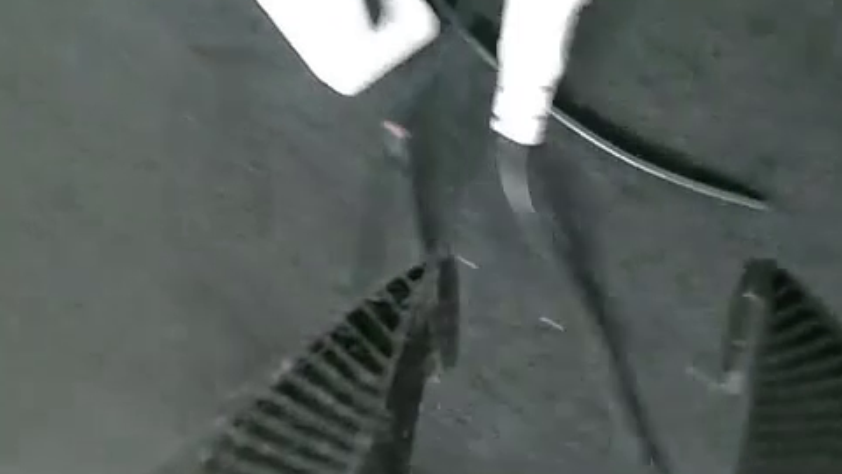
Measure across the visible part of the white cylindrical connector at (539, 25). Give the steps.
True size ≈ 1.7 cm
Edges: (503, 13), (572, 36)
Apparent size = √((572 − 503)² + (36 − 13)²) = 73 px
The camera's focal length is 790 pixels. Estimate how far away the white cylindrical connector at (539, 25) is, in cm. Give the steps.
Depth = focal length × true size / apparent size = 790 × 1.7 / 73 = 18.4 cm
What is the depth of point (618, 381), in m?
0.235
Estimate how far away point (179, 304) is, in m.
0.254
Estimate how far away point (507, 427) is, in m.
0.250
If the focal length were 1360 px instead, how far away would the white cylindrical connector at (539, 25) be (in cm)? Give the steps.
Depth = focal length × true size / apparent size = 1360 × 1.7 / 73 = 31.7 cm
